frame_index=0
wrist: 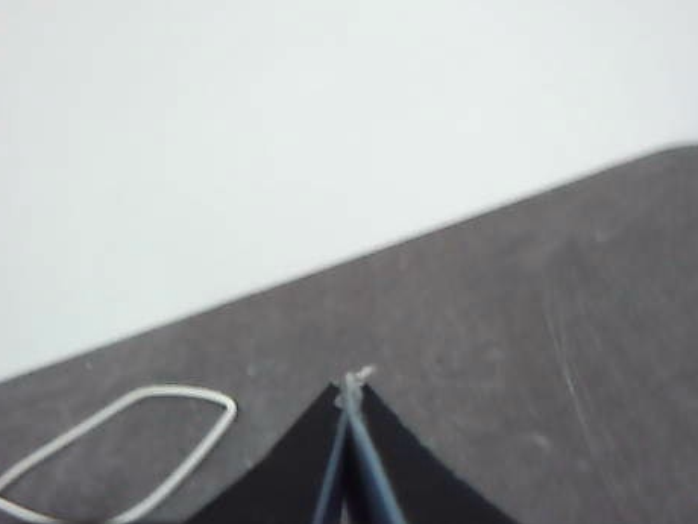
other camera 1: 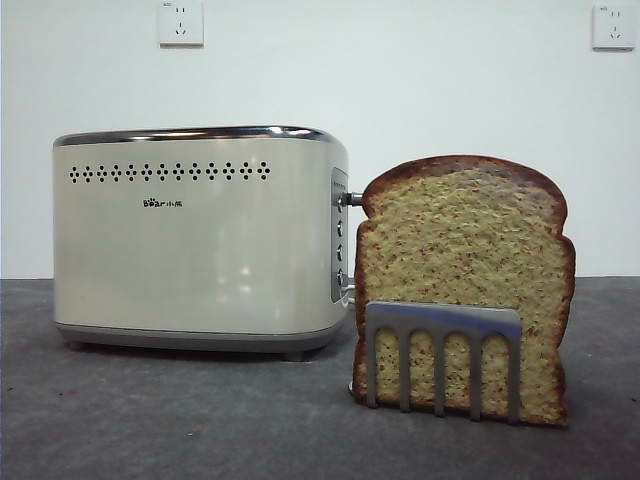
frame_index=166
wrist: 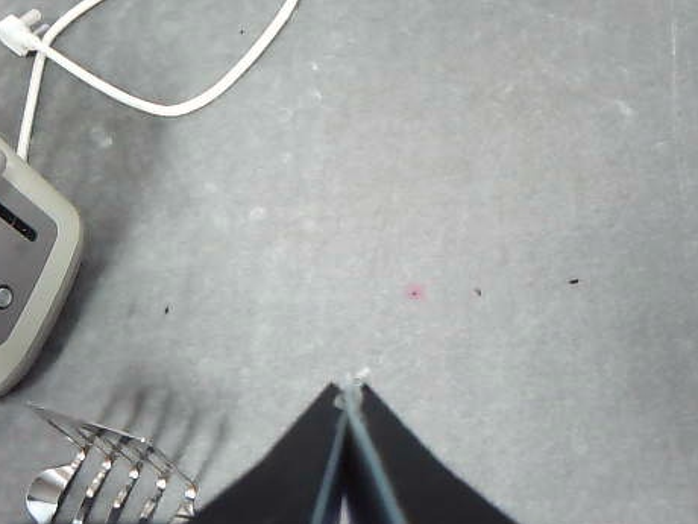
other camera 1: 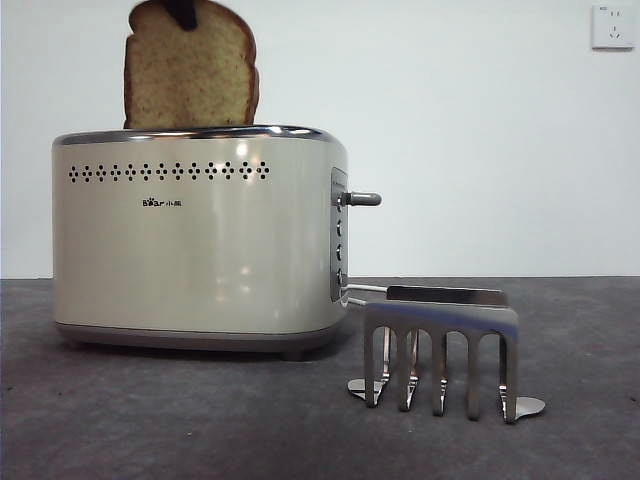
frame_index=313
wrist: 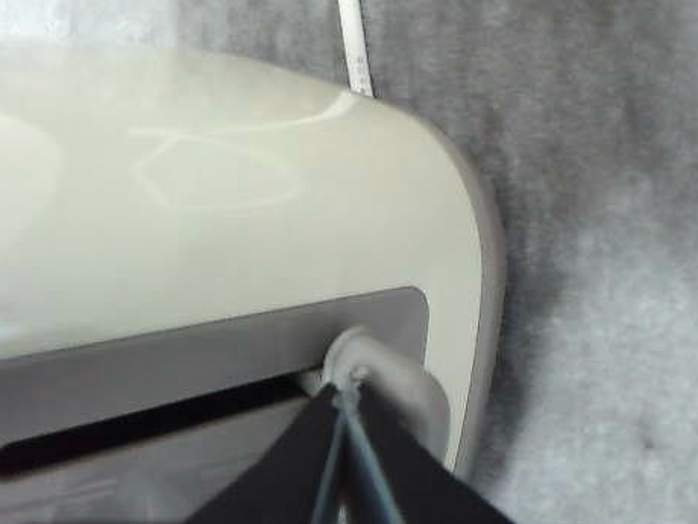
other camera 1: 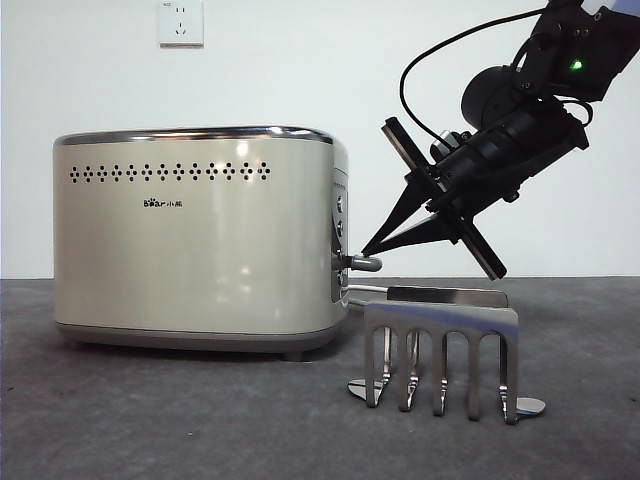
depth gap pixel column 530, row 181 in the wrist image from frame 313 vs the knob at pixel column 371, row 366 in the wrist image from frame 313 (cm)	4
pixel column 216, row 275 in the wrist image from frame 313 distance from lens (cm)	13
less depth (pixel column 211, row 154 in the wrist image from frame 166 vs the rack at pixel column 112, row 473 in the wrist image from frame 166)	rack at pixel column 112, row 473 in the wrist image from frame 166
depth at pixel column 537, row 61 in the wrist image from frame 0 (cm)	75
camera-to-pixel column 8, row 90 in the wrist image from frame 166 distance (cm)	58
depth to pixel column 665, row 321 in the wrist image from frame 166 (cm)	35
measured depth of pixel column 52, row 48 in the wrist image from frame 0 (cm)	70
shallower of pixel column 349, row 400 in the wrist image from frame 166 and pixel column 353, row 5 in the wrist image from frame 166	pixel column 349, row 400 in the wrist image from frame 166
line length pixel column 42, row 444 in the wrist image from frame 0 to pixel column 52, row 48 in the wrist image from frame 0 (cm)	39
